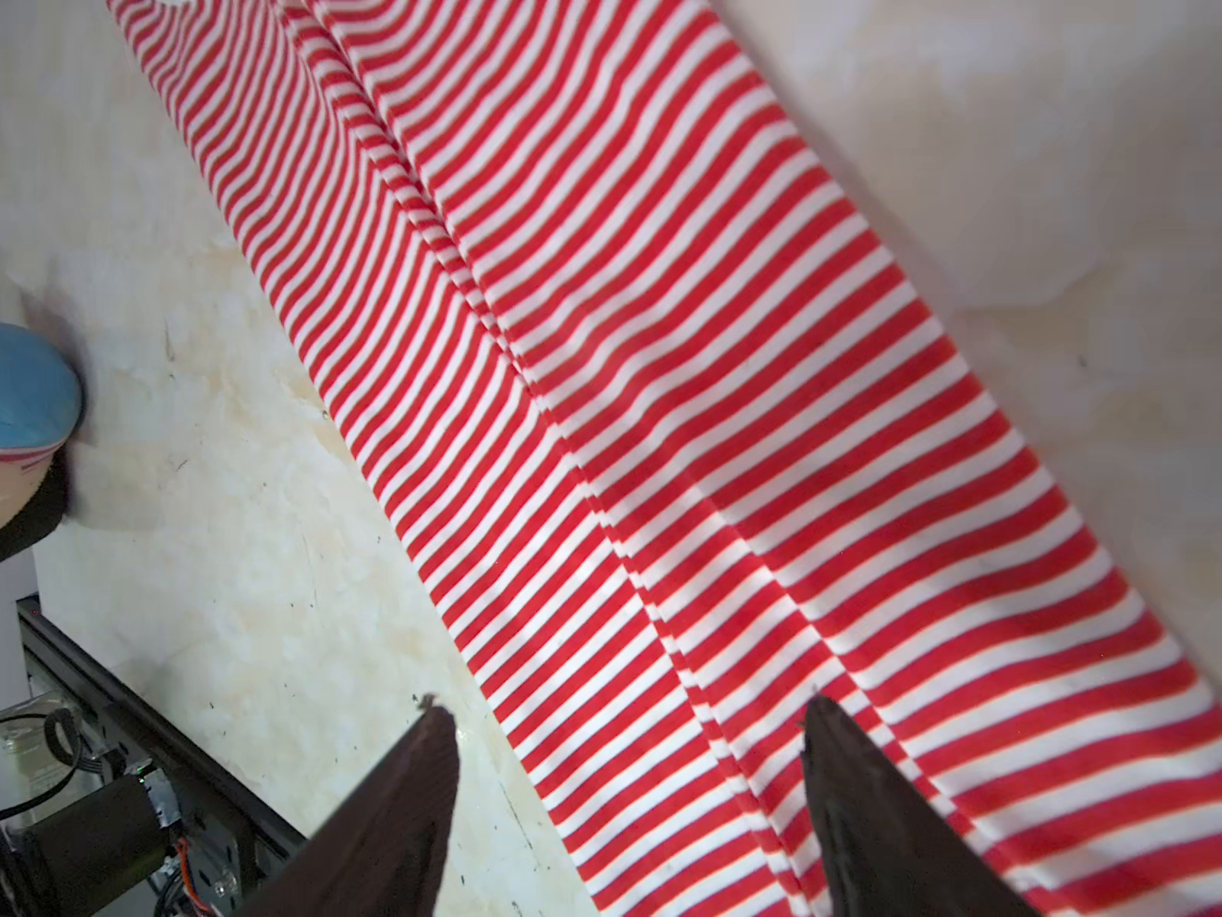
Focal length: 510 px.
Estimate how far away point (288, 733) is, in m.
0.289
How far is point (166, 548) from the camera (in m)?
0.336
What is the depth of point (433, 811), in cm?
8.4
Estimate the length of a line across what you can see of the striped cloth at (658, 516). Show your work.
True span ≈ 19.0 cm
Endpoints: (466, 659), (930, 315)
Apparent span = √((930 − 466)² + (659 − 315)²) = 578 px
